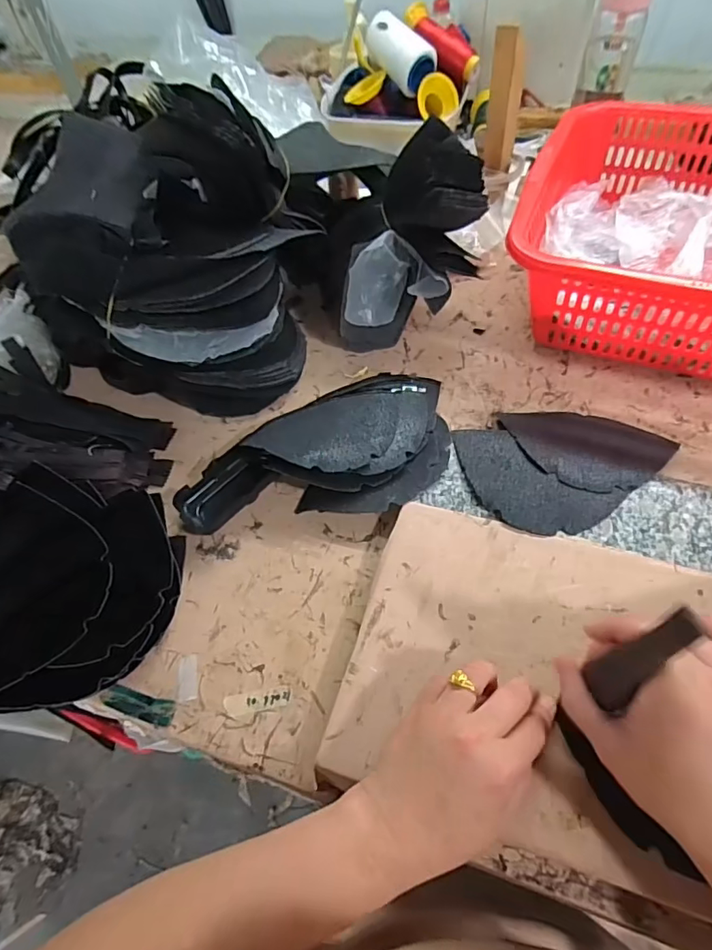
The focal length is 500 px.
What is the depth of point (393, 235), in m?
0.47
